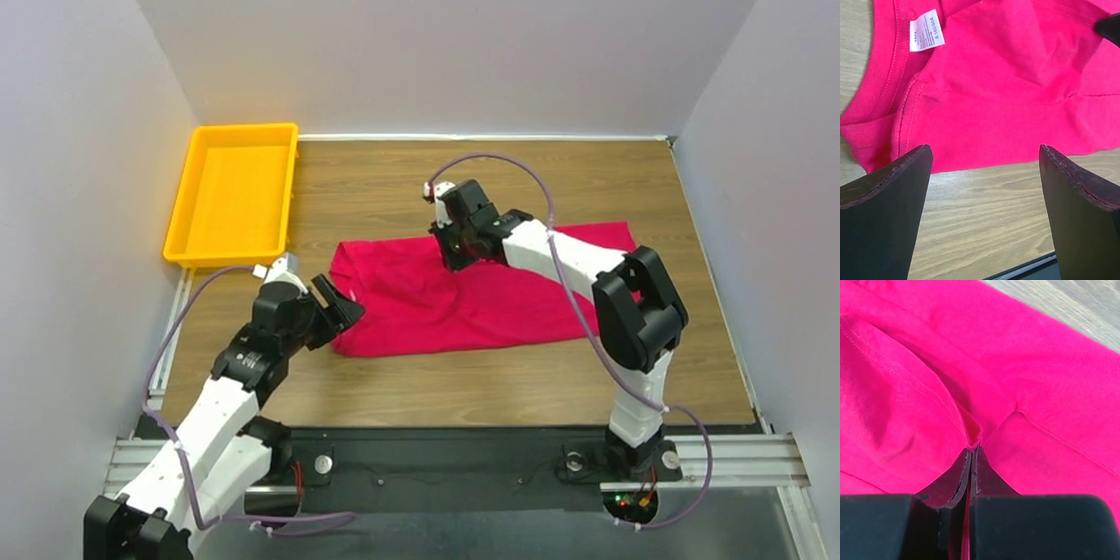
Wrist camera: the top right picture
The lateral shift required before the jaws line up with the neck label @ column 925, row 31 is 4.8 cm left.
The approach-axis offset between the TCP and the neck label @ column 925, row 31 is 10.2 cm.
